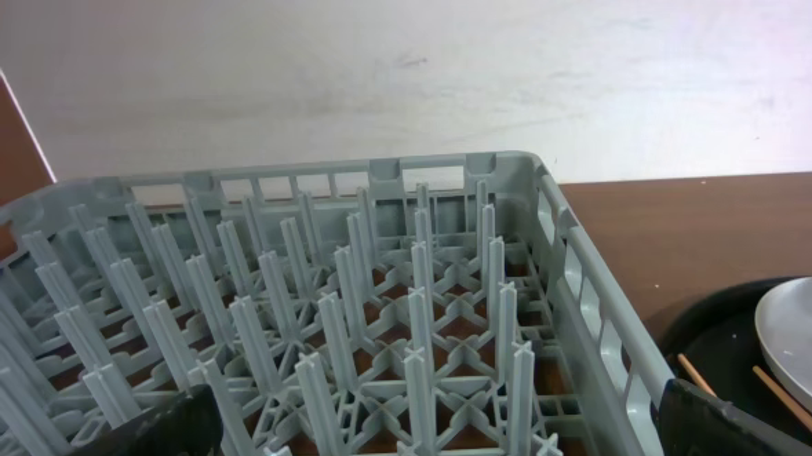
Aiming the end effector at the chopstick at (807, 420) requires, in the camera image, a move down.
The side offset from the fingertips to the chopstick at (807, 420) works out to 8.7 in to the right.
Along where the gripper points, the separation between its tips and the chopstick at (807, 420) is 4.9 in.
